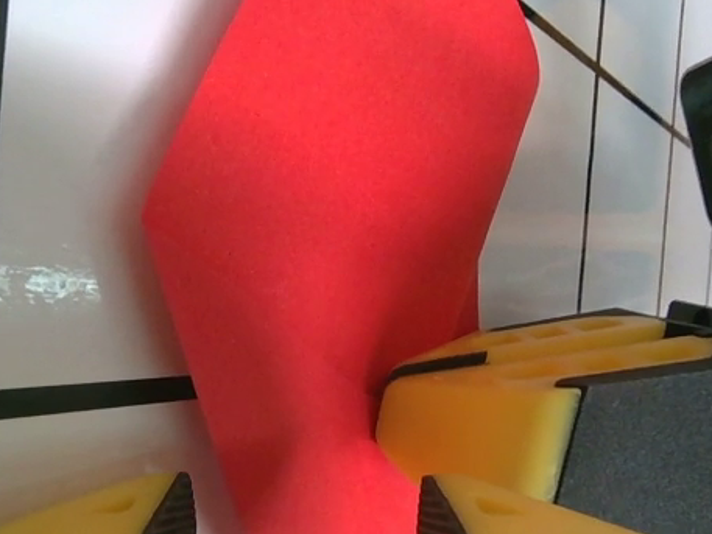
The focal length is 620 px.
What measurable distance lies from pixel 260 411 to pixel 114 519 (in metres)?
0.04

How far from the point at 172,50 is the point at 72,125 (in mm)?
21

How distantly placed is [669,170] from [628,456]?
0.779ft

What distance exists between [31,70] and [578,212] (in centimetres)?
18.7

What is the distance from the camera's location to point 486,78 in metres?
0.16

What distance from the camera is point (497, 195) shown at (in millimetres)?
169

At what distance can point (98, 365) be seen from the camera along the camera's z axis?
8.6cm

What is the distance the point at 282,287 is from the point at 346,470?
4.3 cm

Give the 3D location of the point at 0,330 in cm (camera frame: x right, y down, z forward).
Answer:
(-4.6, 0.8, 7.5)

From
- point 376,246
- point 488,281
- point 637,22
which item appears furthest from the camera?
point 637,22

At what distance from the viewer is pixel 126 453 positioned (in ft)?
0.29

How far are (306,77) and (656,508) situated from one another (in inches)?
3.69

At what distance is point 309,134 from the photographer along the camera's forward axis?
0.361 feet

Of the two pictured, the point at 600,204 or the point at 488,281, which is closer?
the point at 488,281

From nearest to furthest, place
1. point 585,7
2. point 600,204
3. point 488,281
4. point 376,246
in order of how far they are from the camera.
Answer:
point 376,246
point 488,281
point 585,7
point 600,204

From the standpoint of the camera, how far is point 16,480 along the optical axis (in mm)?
77

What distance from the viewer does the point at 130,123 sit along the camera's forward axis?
0.288 feet

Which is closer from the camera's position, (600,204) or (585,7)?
(585,7)

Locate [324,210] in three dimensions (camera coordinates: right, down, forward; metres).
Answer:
(-0.006, -0.010, 0.114)

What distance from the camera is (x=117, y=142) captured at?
0.09 metres

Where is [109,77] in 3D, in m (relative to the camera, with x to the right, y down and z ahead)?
(-0.035, -0.027, 0.085)

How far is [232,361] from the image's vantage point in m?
0.10

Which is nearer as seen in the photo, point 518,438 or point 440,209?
point 518,438
